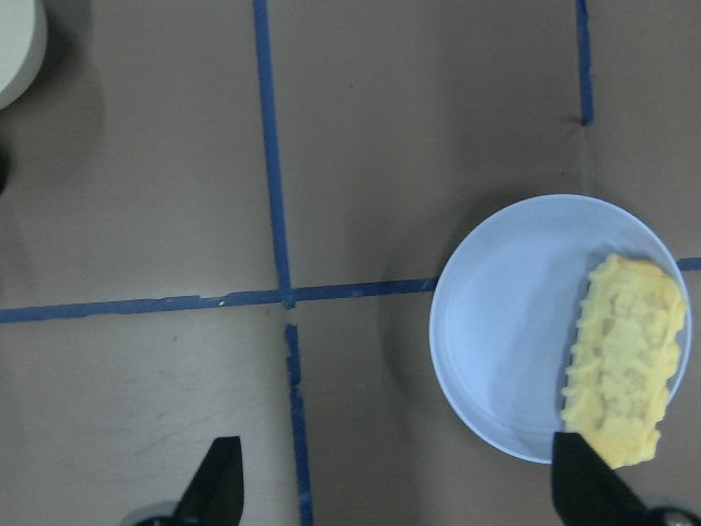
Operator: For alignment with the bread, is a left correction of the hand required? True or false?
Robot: false
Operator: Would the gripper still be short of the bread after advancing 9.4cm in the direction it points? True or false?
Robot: true
